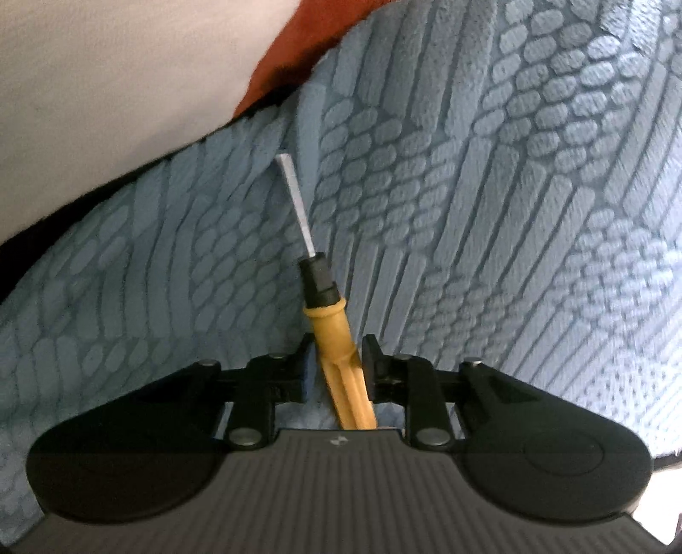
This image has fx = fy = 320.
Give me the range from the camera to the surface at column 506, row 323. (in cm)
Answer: 15.0
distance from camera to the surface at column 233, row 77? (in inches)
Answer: 4.2
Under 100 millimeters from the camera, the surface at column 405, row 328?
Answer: nope
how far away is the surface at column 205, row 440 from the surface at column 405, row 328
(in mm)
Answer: 128
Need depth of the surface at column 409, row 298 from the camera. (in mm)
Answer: 158
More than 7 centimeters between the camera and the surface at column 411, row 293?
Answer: yep
